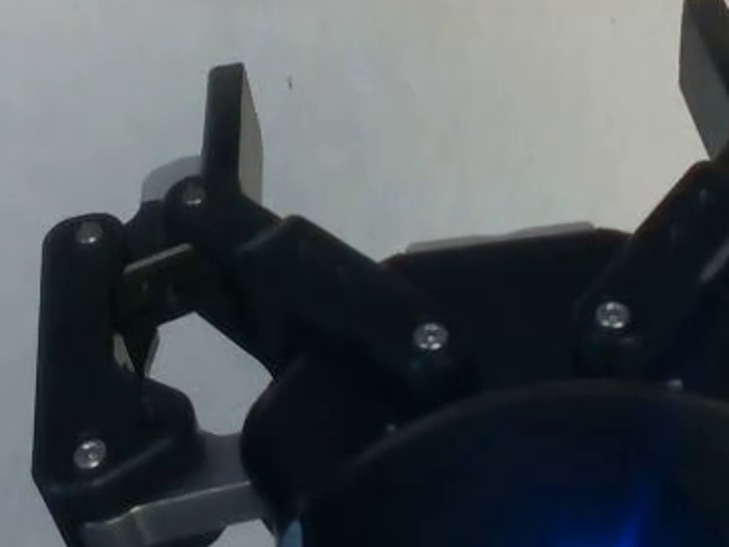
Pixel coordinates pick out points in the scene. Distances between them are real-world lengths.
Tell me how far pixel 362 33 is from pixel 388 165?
5.6 centimetres

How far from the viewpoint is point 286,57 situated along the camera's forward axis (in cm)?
47.5

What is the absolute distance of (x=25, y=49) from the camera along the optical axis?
1.568 ft

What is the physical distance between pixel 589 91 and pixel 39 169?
0.226 m

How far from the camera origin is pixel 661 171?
490 millimetres

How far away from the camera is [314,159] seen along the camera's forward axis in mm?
494

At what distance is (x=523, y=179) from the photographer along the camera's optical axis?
19.45 inches

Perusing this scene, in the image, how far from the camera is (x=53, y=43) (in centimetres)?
47.7

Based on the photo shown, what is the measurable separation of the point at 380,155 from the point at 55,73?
0.134m

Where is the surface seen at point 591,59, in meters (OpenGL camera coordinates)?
(0.087, 0.082, -0.471)

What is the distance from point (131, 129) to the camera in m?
0.492

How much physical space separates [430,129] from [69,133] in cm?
14.7

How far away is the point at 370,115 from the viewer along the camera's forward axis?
1.589ft

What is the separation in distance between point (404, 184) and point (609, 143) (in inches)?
3.24

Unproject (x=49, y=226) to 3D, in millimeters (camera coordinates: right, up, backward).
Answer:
(-134, 20, -514)

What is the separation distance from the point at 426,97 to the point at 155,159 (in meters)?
0.114

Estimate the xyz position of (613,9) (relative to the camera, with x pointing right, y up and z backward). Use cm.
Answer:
(9.4, 9.9, -46.2)

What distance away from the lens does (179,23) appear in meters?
0.471
